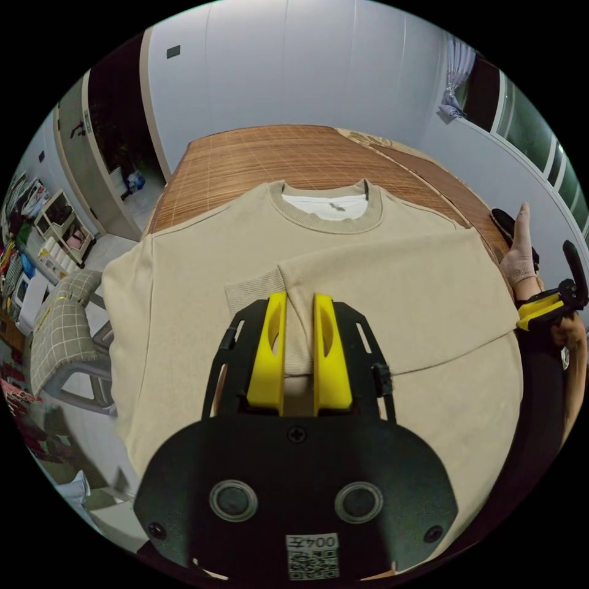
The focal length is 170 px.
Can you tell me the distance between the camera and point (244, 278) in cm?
19.7

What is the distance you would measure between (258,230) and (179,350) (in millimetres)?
187

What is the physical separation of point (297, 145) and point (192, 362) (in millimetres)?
785

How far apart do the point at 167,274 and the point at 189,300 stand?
0.058m

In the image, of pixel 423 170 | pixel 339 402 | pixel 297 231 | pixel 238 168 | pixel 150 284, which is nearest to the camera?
pixel 339 402

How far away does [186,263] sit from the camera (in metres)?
0.201

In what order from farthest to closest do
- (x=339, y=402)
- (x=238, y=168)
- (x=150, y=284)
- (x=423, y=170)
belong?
(x=423, y=170) → (x=238, y=168) → (x=150, y=284) → (x=339, y=402)

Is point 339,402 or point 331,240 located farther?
point 331,240

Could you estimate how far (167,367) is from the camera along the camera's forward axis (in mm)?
140

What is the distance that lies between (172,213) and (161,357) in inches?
11.17

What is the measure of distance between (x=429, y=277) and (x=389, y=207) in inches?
7.17

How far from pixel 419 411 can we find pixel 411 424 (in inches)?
0.71

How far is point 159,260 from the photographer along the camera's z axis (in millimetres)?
195

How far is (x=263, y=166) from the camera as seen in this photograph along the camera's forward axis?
38.9cm

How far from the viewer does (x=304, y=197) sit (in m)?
0.294

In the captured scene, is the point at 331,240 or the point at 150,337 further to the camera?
the point at 331,240

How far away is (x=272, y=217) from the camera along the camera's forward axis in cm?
25.3

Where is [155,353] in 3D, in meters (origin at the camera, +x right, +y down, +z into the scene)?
(-0.152, 0.057, 0.144)

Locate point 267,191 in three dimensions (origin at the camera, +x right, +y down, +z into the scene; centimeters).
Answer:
(-5.1, -18.9, 26.5)

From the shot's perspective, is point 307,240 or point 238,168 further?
point 238,168

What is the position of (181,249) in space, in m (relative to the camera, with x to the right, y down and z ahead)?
(-0.166, -0.073, 0.211)

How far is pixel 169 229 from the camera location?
22.5cm

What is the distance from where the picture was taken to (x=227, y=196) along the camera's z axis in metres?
0.300
